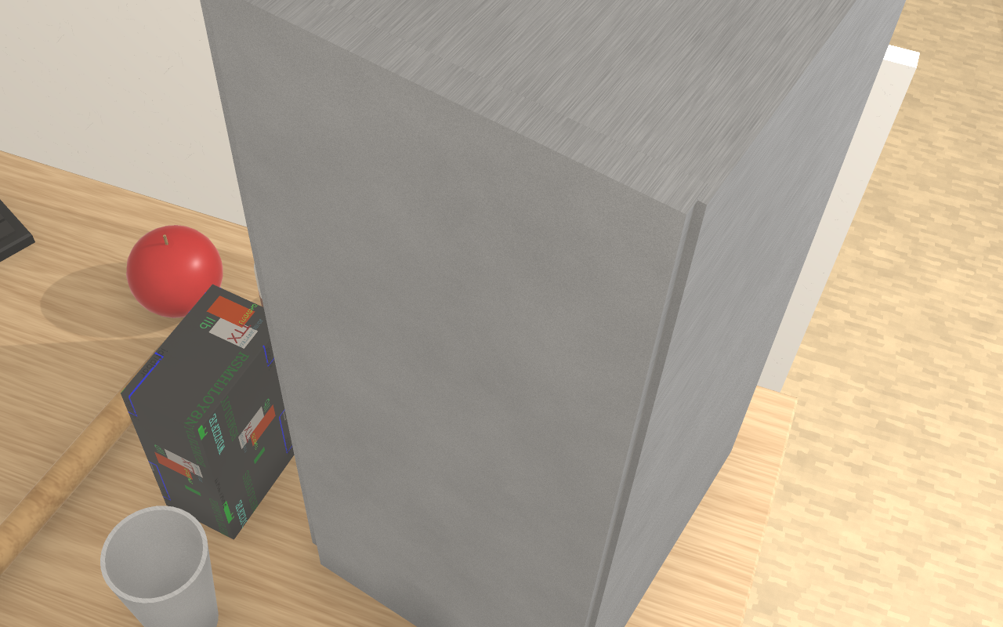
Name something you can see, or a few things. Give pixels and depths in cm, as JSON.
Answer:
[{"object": "box", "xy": [213, 412], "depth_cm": 76.6}]

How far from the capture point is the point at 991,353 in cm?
206.1

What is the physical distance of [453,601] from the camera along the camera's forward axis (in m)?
0.771

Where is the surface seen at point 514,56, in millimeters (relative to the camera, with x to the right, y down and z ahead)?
(5, -95, 434)

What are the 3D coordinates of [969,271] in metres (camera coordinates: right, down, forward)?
(0.860, -0.077, 2.171)

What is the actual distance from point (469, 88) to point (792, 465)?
1.601 metres

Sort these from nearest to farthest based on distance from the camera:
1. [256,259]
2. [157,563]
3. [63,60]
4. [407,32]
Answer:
[407,32]
[256,259]
[157,563]
[63,60]

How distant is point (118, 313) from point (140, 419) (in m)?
0.241

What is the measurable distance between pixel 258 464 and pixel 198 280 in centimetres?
17.9

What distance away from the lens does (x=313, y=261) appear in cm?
55.8

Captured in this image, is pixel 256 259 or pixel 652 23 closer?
pixel 652 23

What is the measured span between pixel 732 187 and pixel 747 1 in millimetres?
86

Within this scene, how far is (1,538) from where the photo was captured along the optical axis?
85.1 centimetres

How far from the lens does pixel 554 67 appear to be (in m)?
0.431

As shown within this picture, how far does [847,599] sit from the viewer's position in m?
1.780

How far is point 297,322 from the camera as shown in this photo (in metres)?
0.614

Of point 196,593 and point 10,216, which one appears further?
point 10,216

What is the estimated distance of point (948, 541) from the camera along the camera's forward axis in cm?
184.3
